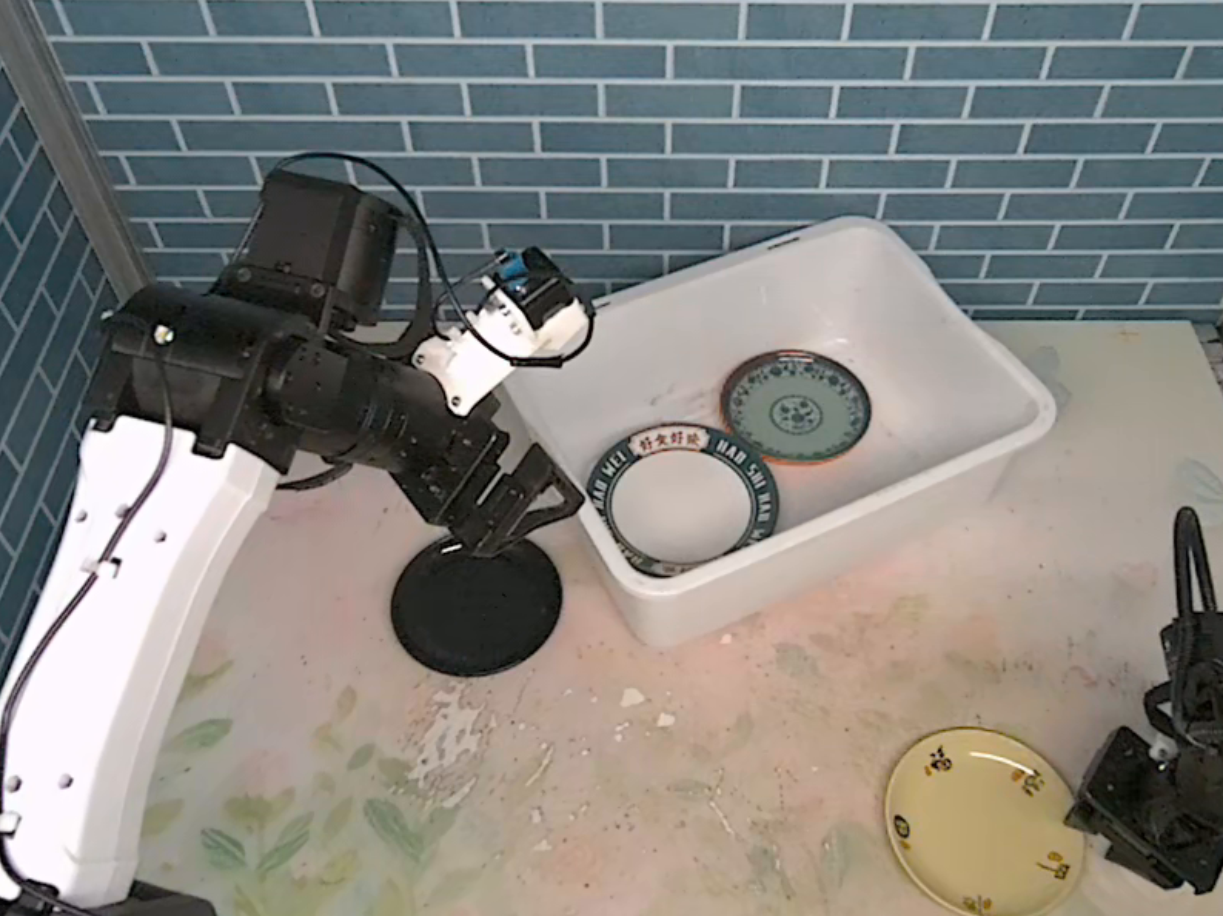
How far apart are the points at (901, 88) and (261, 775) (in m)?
0.82
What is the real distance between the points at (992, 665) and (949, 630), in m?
0.05
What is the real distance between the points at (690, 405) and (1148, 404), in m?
0.48
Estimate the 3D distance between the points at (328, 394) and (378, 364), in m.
0.08
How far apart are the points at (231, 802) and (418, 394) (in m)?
0.49
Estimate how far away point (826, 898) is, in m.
0.85
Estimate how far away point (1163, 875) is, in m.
0.77
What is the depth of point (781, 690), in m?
0.97
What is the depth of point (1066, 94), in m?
1.05
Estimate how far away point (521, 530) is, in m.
0.61
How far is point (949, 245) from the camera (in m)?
1.19
